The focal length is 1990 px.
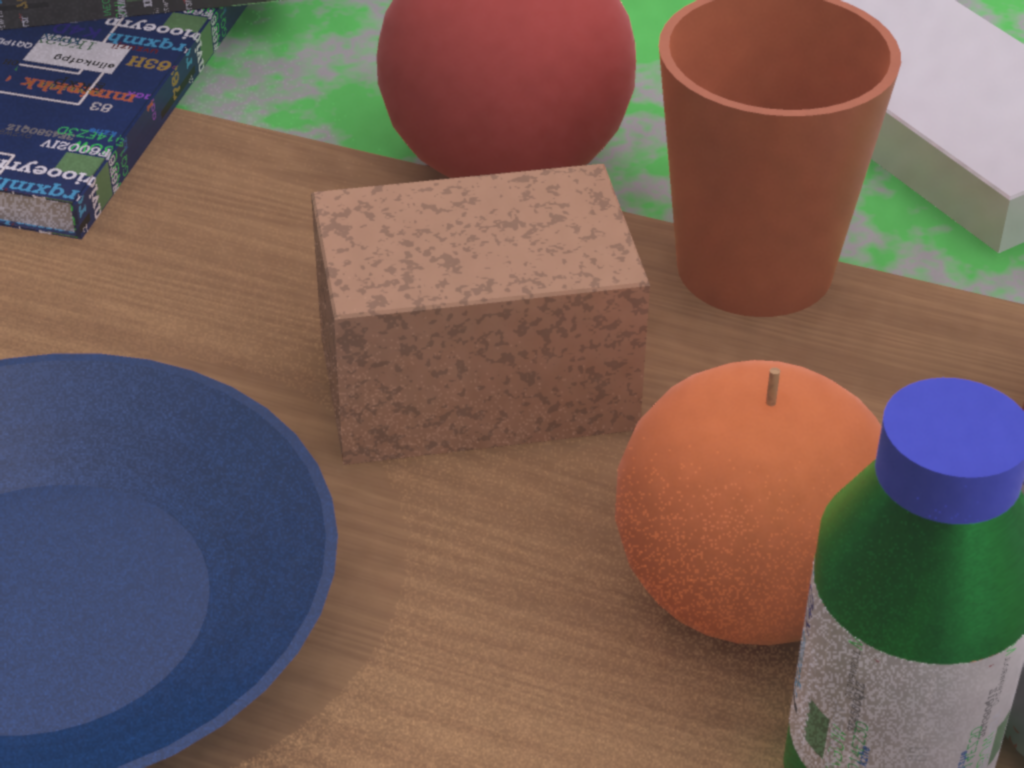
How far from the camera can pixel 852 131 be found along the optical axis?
0.557 m

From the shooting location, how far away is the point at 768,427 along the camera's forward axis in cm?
47.1

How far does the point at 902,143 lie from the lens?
654 millimetres

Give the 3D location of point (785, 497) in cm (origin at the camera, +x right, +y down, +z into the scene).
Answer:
(6.4, 2.6, 46.4)

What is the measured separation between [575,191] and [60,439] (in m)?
0.159

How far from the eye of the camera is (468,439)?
556 millimetres

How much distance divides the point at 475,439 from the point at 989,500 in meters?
0.191

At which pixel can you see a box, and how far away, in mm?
[479, 312], 527 mm

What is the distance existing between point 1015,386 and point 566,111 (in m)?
0.157

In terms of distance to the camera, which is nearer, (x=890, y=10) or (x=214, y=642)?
(x=214, y=642)

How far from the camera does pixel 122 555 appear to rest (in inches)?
20.57

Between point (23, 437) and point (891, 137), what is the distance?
0.977ft

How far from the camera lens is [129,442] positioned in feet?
1.790

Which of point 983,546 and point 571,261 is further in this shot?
point 571,261

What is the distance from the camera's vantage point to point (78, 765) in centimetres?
45.4

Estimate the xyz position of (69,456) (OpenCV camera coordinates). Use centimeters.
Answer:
(-12.1, 2.0, 54.5)

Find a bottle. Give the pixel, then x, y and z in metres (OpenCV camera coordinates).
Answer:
(918, 592), at (0.083, 0.043, 0.407)

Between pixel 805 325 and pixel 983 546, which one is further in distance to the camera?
pixel 805 325

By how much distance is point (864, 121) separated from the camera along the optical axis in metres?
0.558
